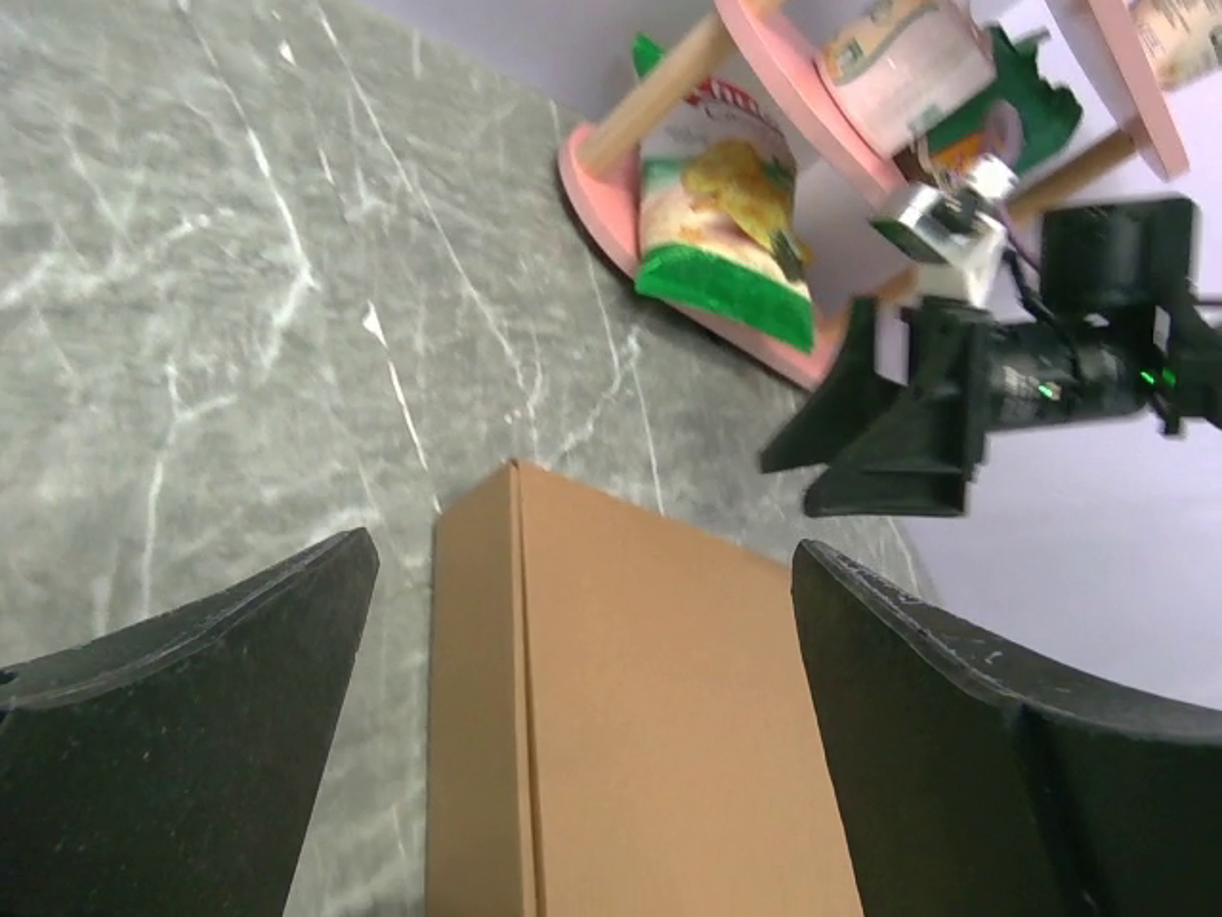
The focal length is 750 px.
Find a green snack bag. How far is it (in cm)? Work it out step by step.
Location: (722, 253)
Endpoints: (640, 211), (791, 215)
Apparent span = √((791 − 640)² + (215 − 211)²) = 151 px
Physical span ≈ 12.5 cm
Depth = focal length × physical span / apparent span = 750 × 12.5 / 151 = 62.1 cm
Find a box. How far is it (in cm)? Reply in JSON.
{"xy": [631, 768], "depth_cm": 28.6}
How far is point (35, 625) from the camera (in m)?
0.231
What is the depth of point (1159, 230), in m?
0.365
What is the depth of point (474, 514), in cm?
33.4
